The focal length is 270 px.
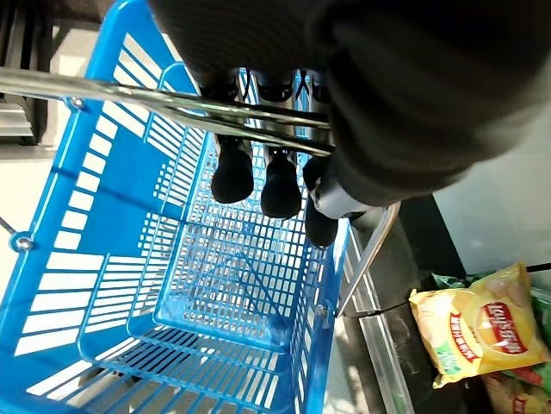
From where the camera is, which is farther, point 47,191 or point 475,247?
point 475,247

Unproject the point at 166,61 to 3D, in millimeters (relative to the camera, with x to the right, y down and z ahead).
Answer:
(-124, -174, 292)

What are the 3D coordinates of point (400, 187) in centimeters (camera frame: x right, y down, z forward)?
(3.2, -0.9, 7.2)

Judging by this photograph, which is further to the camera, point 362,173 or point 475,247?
point 475,247

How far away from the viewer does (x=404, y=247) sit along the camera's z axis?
0.604 m

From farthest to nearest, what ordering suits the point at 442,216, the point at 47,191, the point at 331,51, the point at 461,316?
the point at 442,216 > the point at 461,316 > the point at 47,191 > the point at 331,51

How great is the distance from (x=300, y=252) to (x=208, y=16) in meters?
0.390

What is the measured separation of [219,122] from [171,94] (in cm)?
1.9

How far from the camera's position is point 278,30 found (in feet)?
0.200

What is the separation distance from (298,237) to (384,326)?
0.947 feet

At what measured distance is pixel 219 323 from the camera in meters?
0.416

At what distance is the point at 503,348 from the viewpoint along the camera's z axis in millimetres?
478

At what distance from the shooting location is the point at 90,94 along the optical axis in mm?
103

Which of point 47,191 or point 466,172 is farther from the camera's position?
point 47,191

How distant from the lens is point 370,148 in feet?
0.211

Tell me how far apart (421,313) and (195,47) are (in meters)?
0.618

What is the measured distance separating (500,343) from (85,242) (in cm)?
64.8

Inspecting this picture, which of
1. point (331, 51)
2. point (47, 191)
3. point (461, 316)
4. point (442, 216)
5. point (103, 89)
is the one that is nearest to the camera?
point (331, 51)

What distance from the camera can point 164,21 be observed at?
0.215 ft

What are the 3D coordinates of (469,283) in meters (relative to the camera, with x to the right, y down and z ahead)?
(0.395, 0.128, 0.566)

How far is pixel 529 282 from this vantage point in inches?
19.13

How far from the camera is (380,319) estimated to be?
55.4 cm

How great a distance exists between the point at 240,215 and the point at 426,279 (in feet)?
1.456
